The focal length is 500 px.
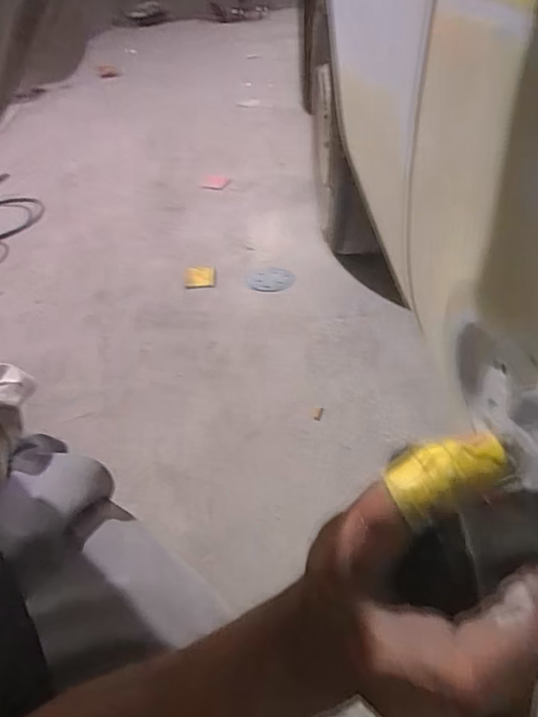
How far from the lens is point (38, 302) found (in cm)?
126.5

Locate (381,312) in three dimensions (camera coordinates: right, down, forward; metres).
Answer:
(0.260, -0.106, 1.151)

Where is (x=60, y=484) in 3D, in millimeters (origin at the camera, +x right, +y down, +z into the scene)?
(-188, 113, 447)

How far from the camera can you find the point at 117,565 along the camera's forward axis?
416 mm

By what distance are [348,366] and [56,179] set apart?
4.630 ft

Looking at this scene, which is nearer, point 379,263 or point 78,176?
point 379,263

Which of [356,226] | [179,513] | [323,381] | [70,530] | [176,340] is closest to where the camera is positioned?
[70,530]

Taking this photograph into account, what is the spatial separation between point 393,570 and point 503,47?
0.271 meters

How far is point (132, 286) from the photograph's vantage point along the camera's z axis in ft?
4.221

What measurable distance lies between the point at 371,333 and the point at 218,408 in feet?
1.267

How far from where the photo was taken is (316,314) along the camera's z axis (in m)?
1.164

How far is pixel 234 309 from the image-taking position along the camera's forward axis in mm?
1212

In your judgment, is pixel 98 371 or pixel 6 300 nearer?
pixel 98 371

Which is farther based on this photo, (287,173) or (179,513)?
(287,173)

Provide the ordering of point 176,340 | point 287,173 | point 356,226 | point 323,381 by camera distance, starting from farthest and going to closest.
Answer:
point 287,173, point 356,226, point 176,340, point 323,381

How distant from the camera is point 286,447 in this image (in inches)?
34.64

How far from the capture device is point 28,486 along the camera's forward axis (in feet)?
1.467

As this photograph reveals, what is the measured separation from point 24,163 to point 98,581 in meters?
1.881

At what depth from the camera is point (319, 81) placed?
3.811ft

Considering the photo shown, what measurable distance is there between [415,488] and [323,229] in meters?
1.224

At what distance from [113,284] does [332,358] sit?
2.087ft

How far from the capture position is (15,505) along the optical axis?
0.424 metres

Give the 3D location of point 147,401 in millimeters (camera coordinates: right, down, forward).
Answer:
(-242, 85, 988)
